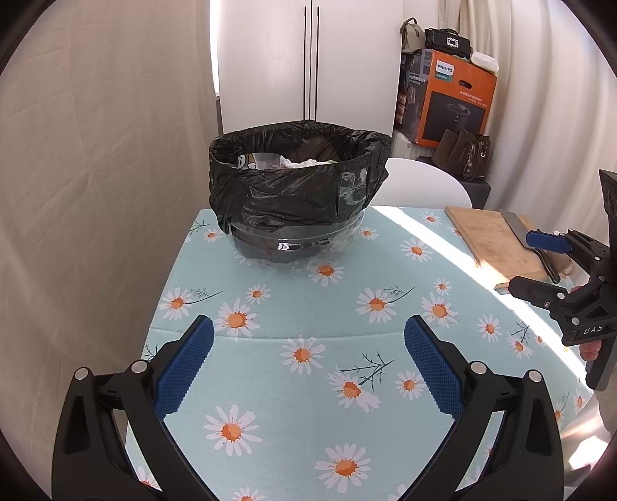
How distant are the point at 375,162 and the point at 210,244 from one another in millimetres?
321

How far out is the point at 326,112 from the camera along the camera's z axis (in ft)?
3.785

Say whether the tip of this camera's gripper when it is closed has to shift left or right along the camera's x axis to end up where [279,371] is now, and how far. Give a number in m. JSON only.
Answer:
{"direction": "left", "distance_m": 0.034}

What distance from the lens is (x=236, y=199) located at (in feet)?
0.837

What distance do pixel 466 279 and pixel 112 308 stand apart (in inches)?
29.50

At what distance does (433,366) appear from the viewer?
7.8cm

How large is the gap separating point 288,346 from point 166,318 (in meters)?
0.189

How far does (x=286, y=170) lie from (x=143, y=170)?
1.809 ft

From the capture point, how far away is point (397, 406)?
224 mm

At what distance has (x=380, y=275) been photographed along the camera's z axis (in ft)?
1.232

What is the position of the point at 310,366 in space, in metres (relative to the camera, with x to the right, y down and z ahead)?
(0.003, 0.142, 0.267)

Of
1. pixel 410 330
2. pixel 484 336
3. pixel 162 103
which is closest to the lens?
pixel 410 330

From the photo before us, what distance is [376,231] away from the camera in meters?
0.458

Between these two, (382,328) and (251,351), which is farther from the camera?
(382,328)

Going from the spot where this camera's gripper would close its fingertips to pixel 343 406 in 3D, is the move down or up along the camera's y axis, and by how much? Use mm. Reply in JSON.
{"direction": "down", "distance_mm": 145}

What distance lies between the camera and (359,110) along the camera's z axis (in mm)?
1144

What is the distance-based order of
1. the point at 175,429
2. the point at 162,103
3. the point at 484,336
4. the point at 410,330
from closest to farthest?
1. the point at 410,330
2. the point at 175,429
3. the point at 484,336
4. the point at 162,103

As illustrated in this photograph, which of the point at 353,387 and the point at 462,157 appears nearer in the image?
the point at 353,387

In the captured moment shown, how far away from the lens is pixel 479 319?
0.303 meters

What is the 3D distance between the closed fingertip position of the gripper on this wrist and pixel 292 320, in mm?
195

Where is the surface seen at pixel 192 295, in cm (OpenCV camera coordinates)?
(-18.2, 7.0, 33.8)

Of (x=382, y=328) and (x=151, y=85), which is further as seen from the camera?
(x=151, y=85)

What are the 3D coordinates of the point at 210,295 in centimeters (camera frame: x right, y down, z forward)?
(-14.9, 6.8, 34.0)

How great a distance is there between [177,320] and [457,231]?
1.912ft

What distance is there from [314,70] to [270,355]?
1.289 metres

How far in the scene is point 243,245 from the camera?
33.4 cm

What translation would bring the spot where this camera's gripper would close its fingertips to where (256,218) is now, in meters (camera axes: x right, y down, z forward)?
(-0.057, -0.071, 0.129)
